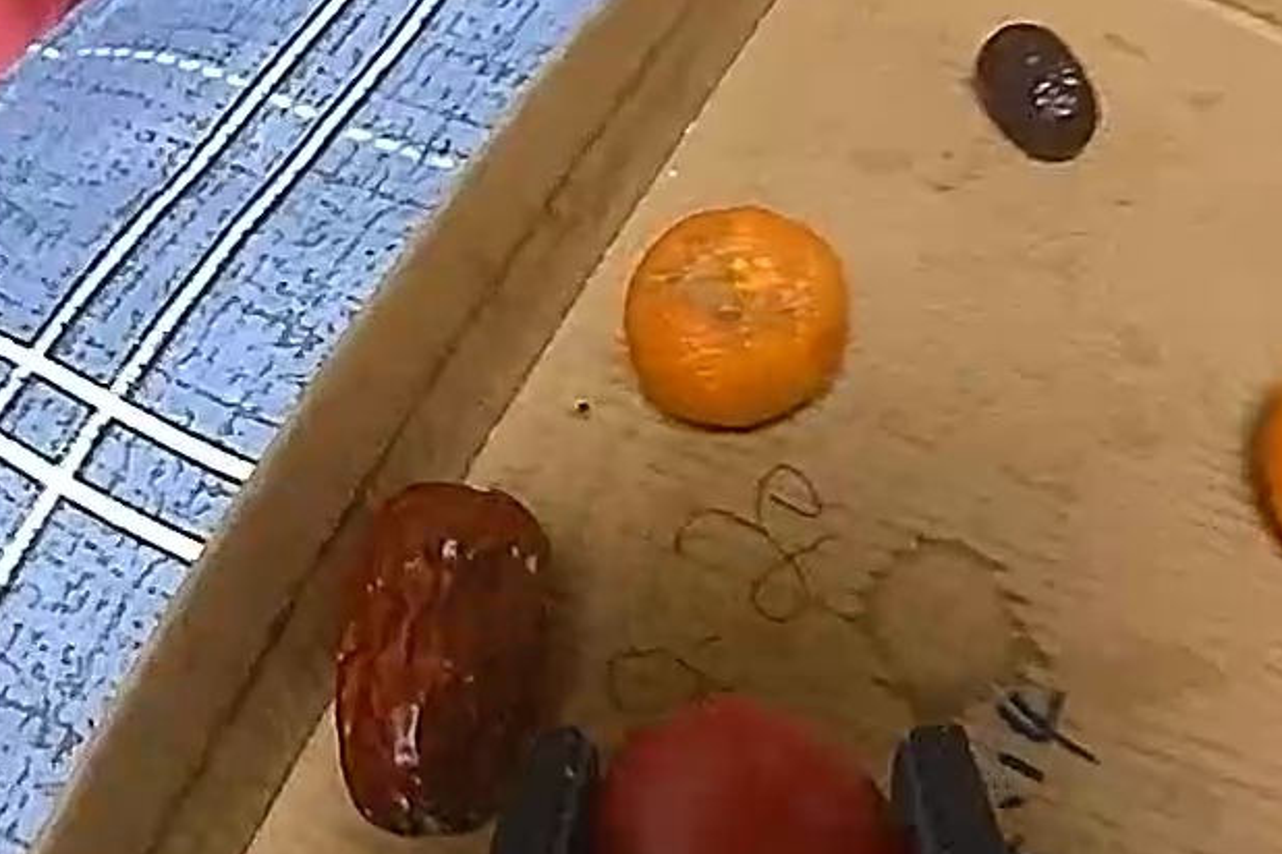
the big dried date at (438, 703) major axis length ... 4.3 centimeters.
